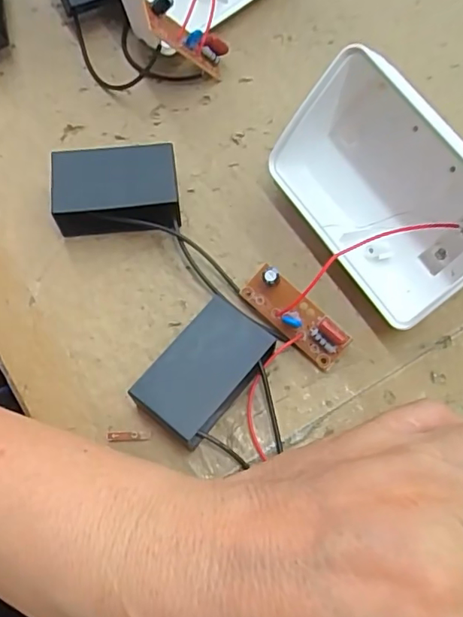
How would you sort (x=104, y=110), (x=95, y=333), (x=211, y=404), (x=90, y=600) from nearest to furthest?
1. (x=90, y=600)
2. (x=211, y=404)
3. (x=95, y=333)
4. (x=104, y=110)

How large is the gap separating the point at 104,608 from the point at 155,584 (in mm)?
15

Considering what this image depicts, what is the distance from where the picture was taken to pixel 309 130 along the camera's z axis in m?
0.215

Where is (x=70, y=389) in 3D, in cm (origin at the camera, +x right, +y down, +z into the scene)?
(-6.1, 3.1, 19.5)

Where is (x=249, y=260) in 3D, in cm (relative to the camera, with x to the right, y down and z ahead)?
(0.8, -1.9, 21.9)

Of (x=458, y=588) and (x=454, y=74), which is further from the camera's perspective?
(x=454, y=74)

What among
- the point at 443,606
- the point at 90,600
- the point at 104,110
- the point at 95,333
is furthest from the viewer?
the point at 104,110

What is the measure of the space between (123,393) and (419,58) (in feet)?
0.679

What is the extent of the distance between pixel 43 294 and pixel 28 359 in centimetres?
2.7

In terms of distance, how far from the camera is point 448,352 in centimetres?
20.4

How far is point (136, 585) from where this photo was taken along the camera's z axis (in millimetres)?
122

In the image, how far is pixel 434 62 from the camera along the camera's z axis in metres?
0.258

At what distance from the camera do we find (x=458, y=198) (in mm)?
191

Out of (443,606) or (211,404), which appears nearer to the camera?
(443,606)

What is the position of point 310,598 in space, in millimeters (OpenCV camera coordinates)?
(17, 63, 107)

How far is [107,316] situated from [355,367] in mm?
99

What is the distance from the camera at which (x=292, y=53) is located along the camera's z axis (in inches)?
10.29

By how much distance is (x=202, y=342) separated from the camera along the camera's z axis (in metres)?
0.185

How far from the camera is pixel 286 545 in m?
0.116

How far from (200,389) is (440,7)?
229mm

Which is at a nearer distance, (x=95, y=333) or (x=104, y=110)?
(x=95, y=333)

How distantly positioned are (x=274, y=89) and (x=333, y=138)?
1.86 inches

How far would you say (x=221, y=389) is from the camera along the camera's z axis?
0.582ft
